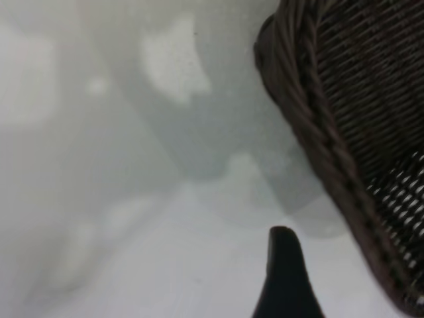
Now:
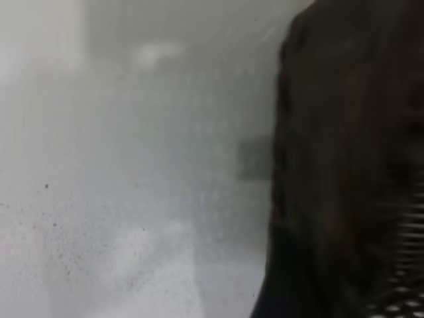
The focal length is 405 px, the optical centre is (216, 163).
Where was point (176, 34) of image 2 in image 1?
out of view
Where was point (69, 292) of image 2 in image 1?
[180, 129]
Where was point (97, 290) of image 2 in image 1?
[198, 134]
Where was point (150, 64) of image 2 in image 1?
out of view
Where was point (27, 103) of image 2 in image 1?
out of view
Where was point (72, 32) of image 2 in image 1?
out of view
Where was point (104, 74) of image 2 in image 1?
out of view
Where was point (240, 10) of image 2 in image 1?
out of view
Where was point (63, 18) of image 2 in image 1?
out of view
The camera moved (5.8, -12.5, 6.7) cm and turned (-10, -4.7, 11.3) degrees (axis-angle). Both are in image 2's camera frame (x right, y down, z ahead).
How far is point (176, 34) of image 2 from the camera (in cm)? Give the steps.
In image 1: out of view, so can't triangulate
Depth ≈ 16.1 cm
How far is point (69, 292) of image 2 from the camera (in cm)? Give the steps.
In image 1: (180, 129)
Lens distortion: small
With the camera's turn undone = (180, 129) rotated by (10, 4.7, -11.3) degrees = (199, 61)
Disparity in y = 61 - 292 = -231 px
Pixels from centre = 61 - 163 = -102 px
Depth = (focal length * move down - pixels from centre * move ahead) / disparity = (405 * (-12.5) - (-102) * 6.7) / (-231) = (-5062.5 - (-683.4)) / (-231) = -4379.1 / (-231) = 19.0 cm
